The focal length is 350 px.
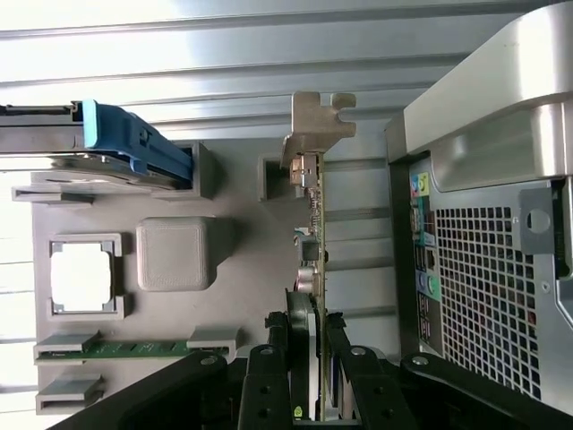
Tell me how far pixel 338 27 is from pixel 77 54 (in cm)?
21.3

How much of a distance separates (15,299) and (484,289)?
0.337 m

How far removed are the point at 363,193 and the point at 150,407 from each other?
0.762ft

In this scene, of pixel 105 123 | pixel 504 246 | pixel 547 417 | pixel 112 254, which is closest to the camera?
pixel 547 417

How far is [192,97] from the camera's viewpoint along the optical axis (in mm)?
284

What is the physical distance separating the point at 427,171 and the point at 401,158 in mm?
20

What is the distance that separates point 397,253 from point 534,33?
0.172m

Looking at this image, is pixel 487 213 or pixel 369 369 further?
pixel 487 213

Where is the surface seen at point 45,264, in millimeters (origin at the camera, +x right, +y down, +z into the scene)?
(-188, 35, 273)

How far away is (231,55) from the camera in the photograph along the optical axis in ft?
0.930

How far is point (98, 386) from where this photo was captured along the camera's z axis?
273mm

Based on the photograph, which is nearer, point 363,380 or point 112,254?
point 363,380

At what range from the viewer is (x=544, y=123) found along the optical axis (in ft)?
0.410

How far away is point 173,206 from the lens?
0.908ft

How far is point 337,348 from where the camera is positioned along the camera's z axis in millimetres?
112

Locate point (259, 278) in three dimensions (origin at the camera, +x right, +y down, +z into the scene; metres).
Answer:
(-0.021, 0.046, 0.280)

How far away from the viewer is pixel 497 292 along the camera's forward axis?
0.170 m

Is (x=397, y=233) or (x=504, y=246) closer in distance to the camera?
(x=504, y=246)

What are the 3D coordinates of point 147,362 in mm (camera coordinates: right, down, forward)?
(-110, 113, 278)

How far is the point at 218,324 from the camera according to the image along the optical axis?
0.914ft

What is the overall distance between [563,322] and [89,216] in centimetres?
29.9

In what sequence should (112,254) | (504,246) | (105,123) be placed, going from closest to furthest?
(105,123)
(504,246)
(112,254)

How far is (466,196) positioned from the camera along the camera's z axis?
0.621 ft
